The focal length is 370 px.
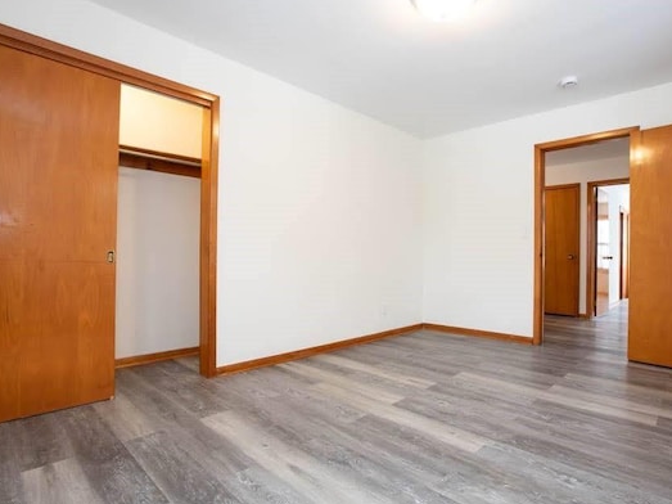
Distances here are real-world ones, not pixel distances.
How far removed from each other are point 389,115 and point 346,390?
10.1 feet

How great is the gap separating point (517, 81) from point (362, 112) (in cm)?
164

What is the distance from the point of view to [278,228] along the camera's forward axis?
11.2 feet

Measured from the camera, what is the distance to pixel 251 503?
4.87 ft

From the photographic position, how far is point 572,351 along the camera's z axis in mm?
3680

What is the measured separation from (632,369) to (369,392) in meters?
2.41

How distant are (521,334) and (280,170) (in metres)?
3.22

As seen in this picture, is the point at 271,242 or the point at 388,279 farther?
the point at 388,279

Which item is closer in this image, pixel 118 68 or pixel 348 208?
pixel 118 68

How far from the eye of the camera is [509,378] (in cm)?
287

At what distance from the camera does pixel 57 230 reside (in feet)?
7.77

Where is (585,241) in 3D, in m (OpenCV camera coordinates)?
(4.13, -0.18, 5.77)

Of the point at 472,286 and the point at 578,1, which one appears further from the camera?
the point at 472,286

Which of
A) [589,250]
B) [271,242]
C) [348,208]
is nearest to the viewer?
[271,242]

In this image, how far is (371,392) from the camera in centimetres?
263

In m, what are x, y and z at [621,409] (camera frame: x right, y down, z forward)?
(1.84, 1.01, 2.23)

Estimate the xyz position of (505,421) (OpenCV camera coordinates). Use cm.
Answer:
(102, 101, 212)

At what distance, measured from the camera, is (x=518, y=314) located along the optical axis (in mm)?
4122

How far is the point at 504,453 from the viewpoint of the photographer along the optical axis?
1782 millimetres

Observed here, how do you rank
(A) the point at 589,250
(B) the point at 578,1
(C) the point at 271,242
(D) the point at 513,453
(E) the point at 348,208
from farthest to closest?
(A) the point at 589,250, (E) the point at 348,208, (C) the point at 271,242, (B) the point at 578,1, (D) the point at 513,453

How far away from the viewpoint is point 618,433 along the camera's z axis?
1.92 metres

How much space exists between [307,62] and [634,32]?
242 cm

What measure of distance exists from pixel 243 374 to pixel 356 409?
114cm
